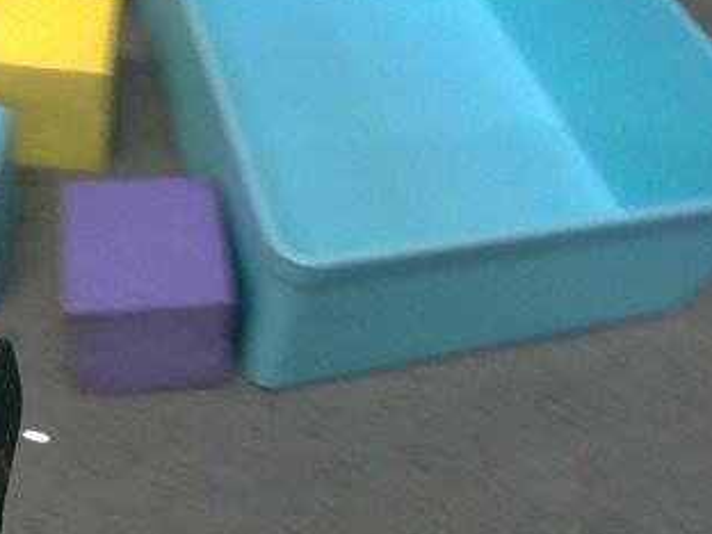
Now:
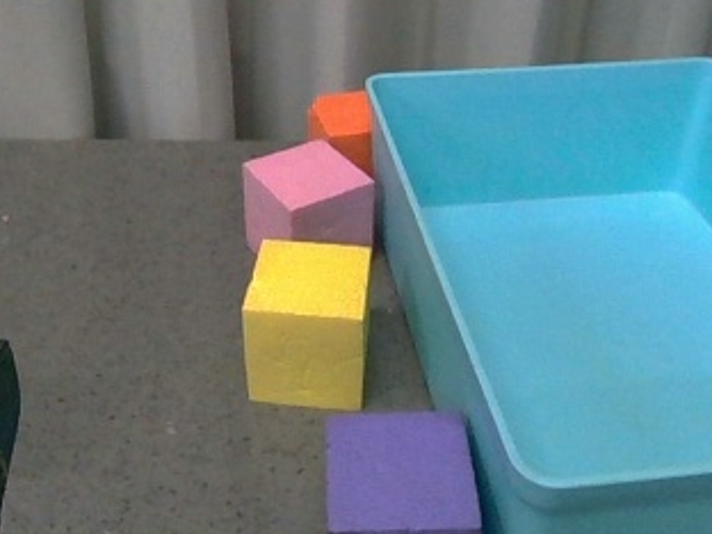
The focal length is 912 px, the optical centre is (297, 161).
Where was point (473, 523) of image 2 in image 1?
[224, 297]
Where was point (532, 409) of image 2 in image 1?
[285, 168]
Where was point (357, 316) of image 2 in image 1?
[102, 70]
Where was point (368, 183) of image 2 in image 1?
out of view
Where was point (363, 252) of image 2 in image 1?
out of view
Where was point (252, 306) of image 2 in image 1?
out of view
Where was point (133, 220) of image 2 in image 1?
out of view
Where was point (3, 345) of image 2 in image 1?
on the gripper
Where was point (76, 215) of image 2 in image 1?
out of view
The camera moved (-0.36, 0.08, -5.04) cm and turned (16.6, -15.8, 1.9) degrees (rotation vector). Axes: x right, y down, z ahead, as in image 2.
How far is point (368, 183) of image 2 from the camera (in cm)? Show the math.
In image 1: out of view, so can't triangulate
Estimated depth ≈ 53.6 cm
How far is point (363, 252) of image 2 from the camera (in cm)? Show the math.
In image 1: out of view, so can't triangulate
Estimated depth ≈ 47.3 cm
